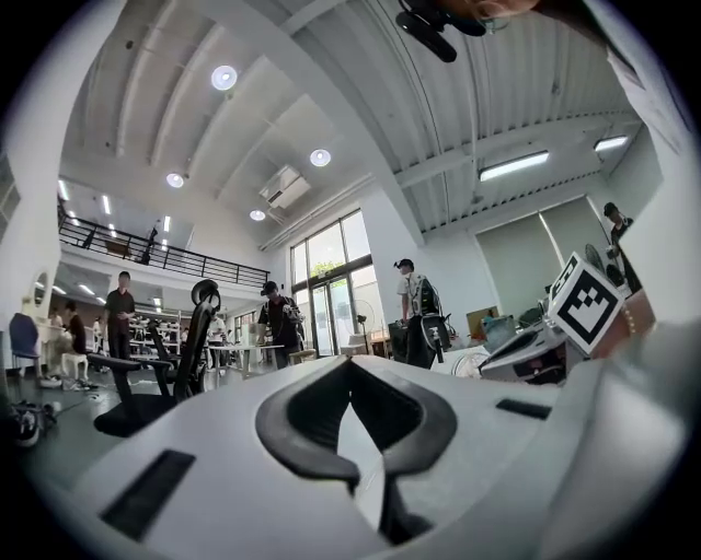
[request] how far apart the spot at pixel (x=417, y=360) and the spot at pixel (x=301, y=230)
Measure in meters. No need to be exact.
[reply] Approx. 6.09 meters.
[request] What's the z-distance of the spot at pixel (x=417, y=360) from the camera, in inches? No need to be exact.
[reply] Approx. 82 inches.
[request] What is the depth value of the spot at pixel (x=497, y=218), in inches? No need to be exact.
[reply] Approx. 111 inches.
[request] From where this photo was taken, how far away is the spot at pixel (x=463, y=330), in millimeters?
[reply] Approx. 2908 millimeters.
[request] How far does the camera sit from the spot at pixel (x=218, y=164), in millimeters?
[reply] Approx. 4106 millimeters.
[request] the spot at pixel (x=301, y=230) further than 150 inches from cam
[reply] Yes.
